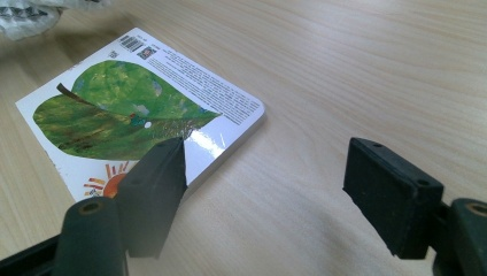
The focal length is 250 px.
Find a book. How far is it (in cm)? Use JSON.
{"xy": [137, 97], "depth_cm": 19.3}
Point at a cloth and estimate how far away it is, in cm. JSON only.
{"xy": [29, 16], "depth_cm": 22.0}
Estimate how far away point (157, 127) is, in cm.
17.3
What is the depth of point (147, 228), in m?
0.069
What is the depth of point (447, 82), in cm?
17.0
